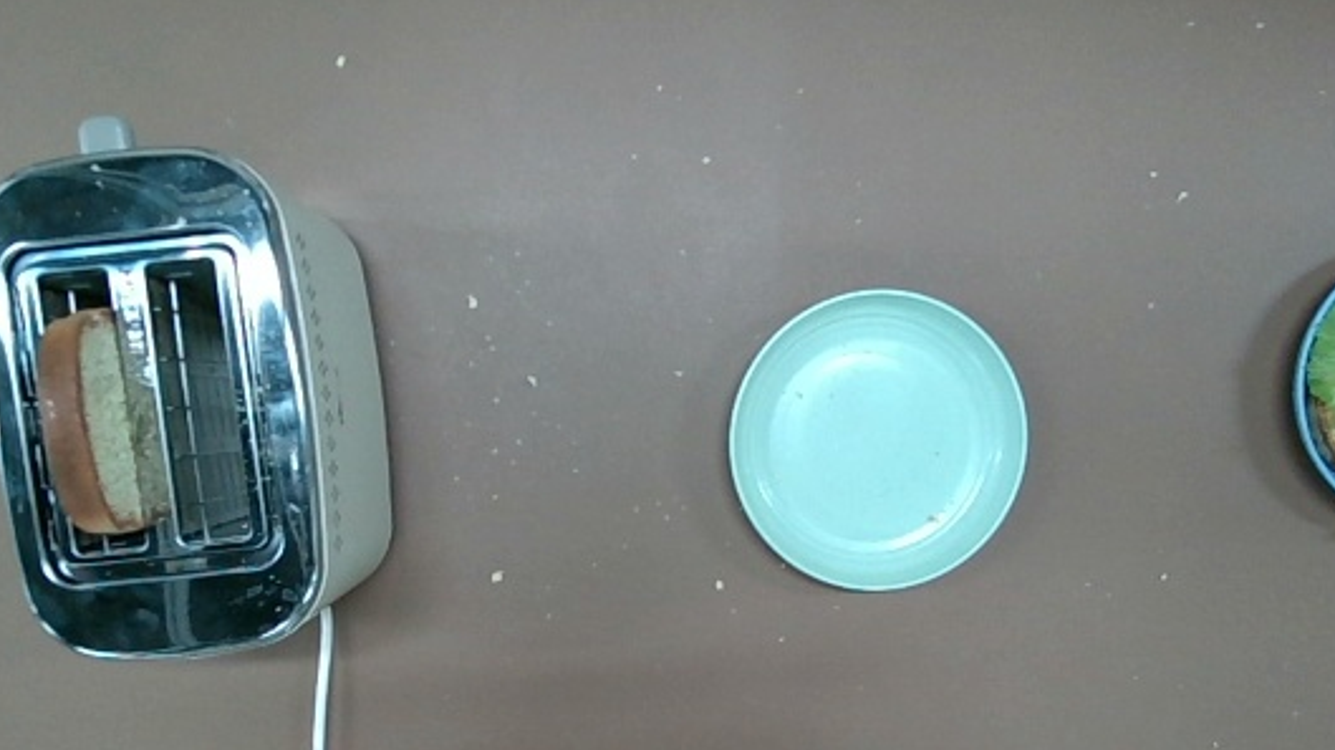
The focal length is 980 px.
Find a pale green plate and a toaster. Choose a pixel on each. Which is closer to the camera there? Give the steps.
Pale green plate: pixel (879, 440), depth ≈ 65.7 cm
Toaster: pixel (331, 420), depth ≈ 51.1 cm
Comparison: 51.1 < 65.7
Answer: toaster
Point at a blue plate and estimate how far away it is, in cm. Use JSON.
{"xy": [1308, 385], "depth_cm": 65.2}
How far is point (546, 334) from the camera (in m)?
0.651
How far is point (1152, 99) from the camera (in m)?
0.649
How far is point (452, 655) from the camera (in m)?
0.667
